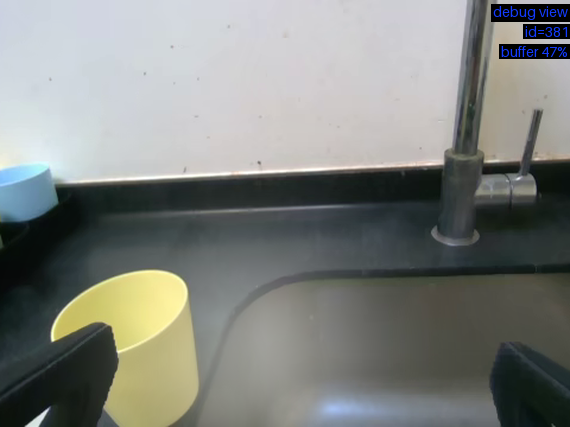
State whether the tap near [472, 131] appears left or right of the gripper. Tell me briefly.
Right!
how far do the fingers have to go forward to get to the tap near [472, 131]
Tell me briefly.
Close to 29.5 centimetres.
